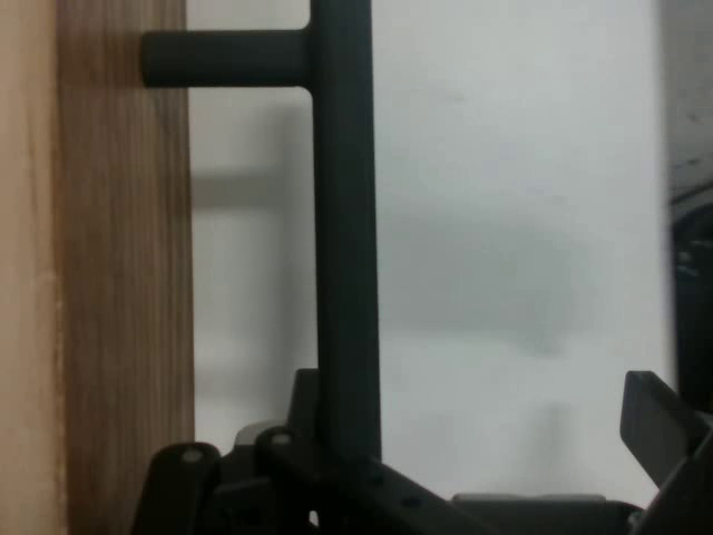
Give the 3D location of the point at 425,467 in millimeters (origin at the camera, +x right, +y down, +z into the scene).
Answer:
(25, 73, 246)

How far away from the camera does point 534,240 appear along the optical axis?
0.819 ft

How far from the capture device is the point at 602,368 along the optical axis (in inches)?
9.80

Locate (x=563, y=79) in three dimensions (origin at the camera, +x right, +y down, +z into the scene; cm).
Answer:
(7.6, -7.0, 25.2)

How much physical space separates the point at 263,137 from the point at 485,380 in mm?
121

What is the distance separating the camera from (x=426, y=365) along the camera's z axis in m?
0.247

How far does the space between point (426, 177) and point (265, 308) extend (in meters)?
0.076

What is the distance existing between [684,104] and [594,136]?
0.036 metres

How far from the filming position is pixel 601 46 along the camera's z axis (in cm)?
25.3

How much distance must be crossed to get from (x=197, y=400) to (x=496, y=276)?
0.386ft

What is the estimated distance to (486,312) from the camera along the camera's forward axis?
0.248 metres

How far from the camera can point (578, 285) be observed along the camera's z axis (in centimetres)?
24.9

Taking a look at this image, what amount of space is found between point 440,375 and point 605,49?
0.136 meters

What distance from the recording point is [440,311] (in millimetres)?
248

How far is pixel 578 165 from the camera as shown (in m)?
0.251

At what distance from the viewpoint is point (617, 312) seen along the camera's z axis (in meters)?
0.249

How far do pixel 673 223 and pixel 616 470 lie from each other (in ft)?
0.306

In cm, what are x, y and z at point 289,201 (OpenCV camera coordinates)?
(-2.5, -2.4, 24.7)
